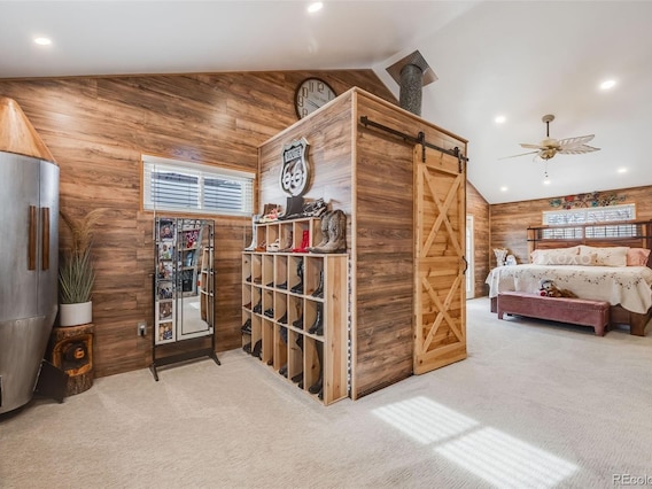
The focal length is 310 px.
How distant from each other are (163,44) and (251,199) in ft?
5.89

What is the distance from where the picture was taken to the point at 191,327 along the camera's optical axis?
10.7 feet

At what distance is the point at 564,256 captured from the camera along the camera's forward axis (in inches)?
259

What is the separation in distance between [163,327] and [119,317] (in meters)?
0.43

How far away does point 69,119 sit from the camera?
2806 millimetres

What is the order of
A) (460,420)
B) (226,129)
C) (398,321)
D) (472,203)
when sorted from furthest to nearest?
(472,203)
(226,129)
(398,321)
(460,420)

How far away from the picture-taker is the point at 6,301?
205cm

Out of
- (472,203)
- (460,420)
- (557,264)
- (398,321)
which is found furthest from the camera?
(472,203)

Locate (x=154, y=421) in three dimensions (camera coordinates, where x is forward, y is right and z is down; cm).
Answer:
(218, -121, 125)

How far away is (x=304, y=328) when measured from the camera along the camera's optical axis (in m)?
2.68

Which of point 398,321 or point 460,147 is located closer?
point 398,321

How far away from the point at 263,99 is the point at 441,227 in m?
2.71

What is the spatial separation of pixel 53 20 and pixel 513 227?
29.8 feet

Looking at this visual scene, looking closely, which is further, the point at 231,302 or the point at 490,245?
the point at 490,245

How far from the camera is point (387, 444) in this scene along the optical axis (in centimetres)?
197

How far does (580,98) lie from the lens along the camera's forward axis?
181 inches

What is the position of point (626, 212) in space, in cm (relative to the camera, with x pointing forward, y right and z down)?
(661, 619, -65)

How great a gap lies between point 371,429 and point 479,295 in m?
6.94

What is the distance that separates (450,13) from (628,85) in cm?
289

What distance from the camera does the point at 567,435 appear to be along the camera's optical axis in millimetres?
2089

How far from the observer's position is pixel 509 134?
223 inches

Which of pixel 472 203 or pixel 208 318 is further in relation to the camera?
pixel 472 203

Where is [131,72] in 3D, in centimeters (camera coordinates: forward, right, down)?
(304, -192, -169)
